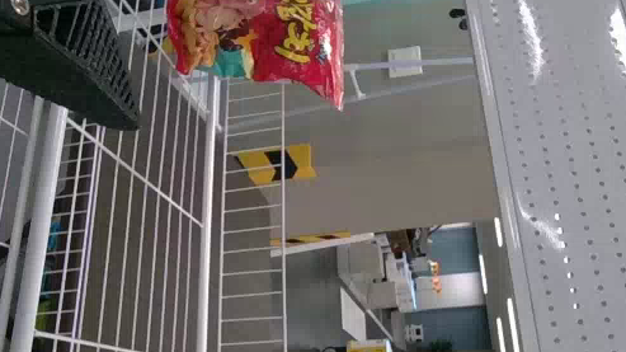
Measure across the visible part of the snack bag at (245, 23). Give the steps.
Actual span: about 21.6 cm
Edges: (166, 6), (342, 45)
Span in pixels = sqrt((342 - 166)^2 + (45 - 6)^2) = 180 px
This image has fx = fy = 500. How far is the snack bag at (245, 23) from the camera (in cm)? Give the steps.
Distance from the camera = focal length * actual span / span in pixels = 500 * 21.6 / 180 = 60.0 cm
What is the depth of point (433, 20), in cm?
185.1
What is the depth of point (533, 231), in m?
0.526
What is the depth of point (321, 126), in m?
1.814
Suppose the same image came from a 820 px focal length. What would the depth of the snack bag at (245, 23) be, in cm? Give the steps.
Distance from the camera = focal length * actual span / span in pixels = 820 * 21.6 / 180 = 98.4 cm
